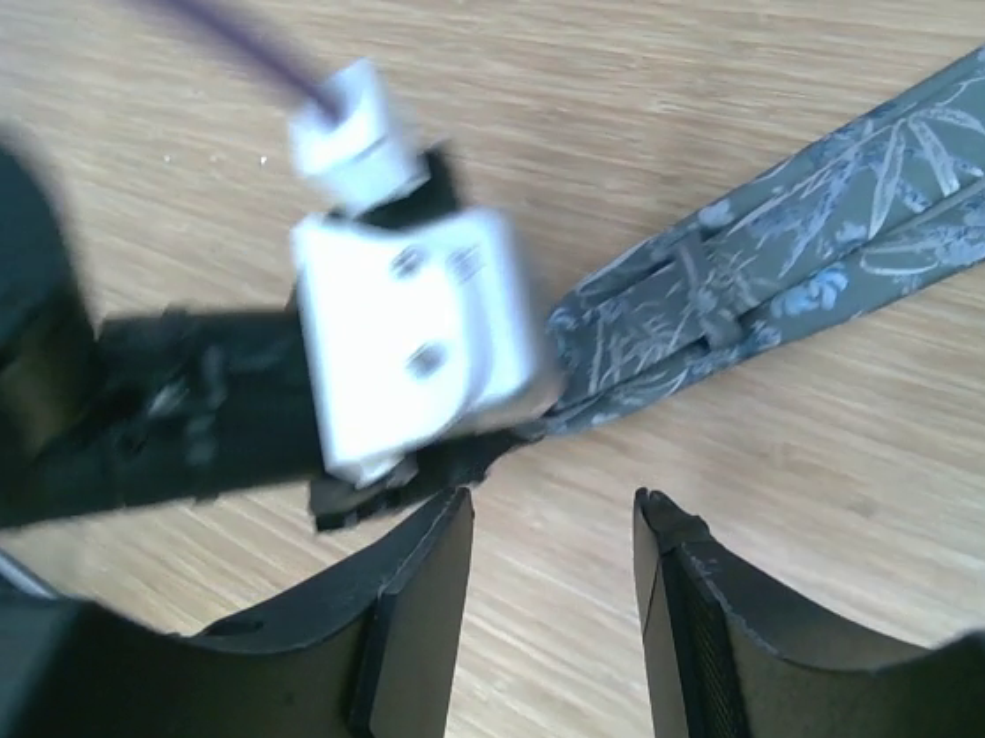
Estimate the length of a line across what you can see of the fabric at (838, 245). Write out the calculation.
Physical span ≈ 6.4 cm
Opposite edges: (788, 159), (875, 309)
Apparent span = √((875 − 788)² + (309 − 159)²) = 173 px
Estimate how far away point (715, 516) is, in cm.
27.9
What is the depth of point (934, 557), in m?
0.247
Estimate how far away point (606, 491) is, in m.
0.298
